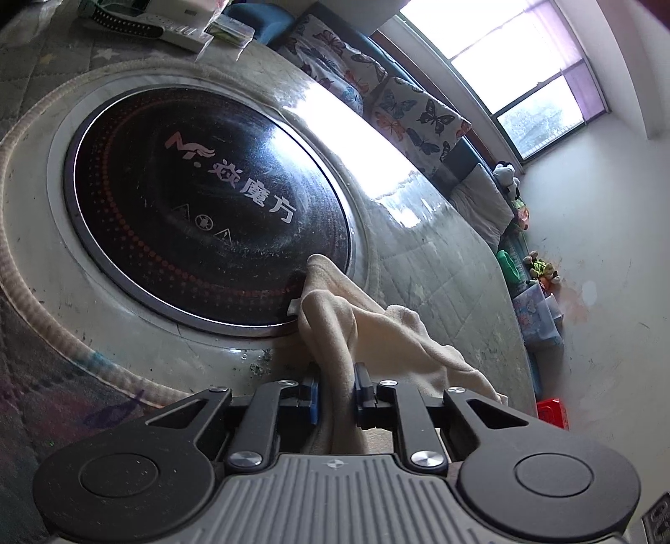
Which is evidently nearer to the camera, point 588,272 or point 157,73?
point 157,73

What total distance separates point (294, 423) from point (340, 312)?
80mm

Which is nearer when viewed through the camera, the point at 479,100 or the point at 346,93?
the point at 346,93

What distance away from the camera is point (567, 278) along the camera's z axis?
188.7 cm

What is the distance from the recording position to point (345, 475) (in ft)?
0.185

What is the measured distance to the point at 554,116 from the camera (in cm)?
211.3

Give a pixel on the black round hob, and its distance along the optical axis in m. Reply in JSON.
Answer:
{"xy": [201, 216], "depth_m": 0.168}

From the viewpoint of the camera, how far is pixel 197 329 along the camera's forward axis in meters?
0.139

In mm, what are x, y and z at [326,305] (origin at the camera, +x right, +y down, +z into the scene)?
(-5, 6, 165)

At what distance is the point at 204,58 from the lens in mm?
239

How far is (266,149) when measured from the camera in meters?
0.243

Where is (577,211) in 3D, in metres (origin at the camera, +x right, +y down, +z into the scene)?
(2.049, -0.714, 1.968)

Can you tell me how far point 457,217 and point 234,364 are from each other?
0.557 meters

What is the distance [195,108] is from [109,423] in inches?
9.24

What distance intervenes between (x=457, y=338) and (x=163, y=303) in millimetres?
294

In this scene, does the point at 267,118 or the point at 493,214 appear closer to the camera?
the point at 267,118

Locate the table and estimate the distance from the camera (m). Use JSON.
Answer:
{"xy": [440, 260], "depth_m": 0.392}

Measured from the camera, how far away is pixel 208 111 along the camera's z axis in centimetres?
21.2

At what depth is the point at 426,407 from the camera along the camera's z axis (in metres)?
0.089
